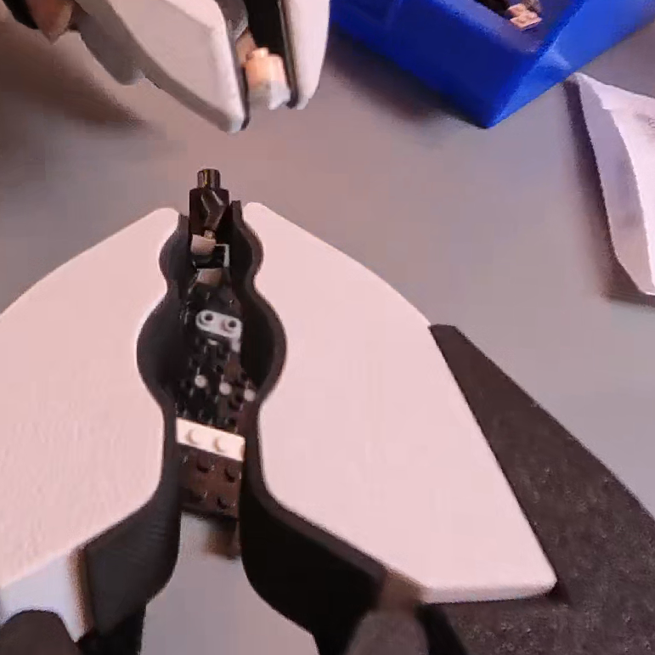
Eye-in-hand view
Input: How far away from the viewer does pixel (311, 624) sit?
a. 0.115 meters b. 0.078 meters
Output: b
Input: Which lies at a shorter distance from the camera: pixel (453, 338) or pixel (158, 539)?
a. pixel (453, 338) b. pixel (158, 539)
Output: b
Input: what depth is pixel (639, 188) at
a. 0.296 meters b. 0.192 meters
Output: a
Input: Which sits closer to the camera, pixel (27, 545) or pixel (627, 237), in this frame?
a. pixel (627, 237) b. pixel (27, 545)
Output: b
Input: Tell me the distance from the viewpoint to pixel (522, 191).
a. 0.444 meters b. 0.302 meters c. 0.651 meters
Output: b
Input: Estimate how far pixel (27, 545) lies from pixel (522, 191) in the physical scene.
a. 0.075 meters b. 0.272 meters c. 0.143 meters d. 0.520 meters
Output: b
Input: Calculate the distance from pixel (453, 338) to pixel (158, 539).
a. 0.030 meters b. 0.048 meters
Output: b
